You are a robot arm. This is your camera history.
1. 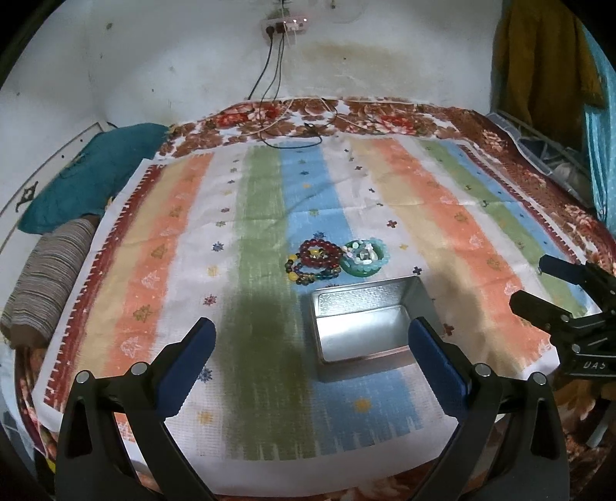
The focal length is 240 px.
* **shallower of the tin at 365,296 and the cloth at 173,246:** the tin
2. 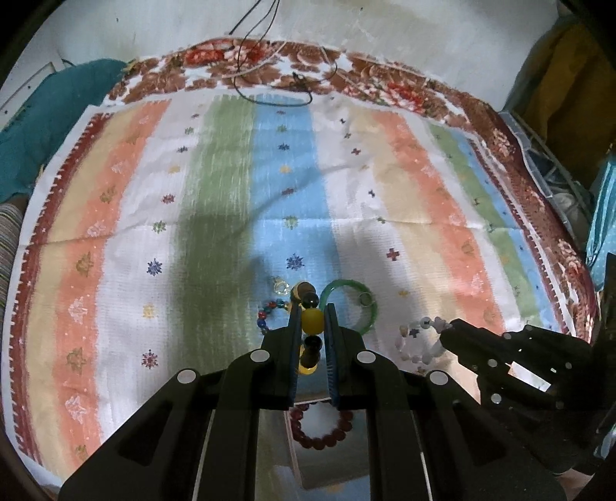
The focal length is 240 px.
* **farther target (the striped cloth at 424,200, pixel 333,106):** pixel 333,106
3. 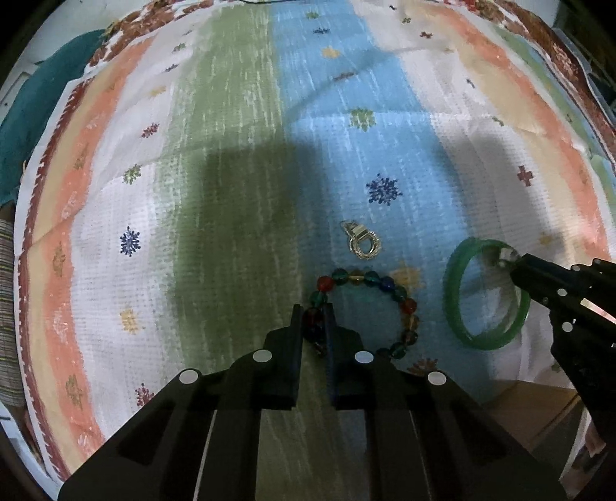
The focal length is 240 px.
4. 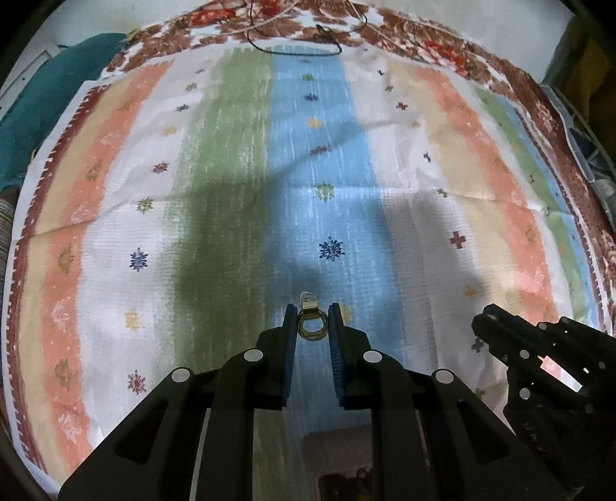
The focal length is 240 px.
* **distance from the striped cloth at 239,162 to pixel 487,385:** 36 centimeters
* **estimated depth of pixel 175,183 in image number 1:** 58 centimeters
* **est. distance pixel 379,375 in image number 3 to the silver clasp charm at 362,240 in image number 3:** 8 centimeters
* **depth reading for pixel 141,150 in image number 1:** 65 centimeters
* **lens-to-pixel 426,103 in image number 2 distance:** 64 centimeters
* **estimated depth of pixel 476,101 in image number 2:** 72 centimeters
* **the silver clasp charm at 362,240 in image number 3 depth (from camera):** 14 centimeters
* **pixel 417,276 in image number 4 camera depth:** 21 centimeters
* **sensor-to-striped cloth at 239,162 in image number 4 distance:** 23 centimeters
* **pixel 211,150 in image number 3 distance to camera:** 15 centimeters
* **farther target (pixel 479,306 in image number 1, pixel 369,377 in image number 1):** pixel 479,306 in image number 1
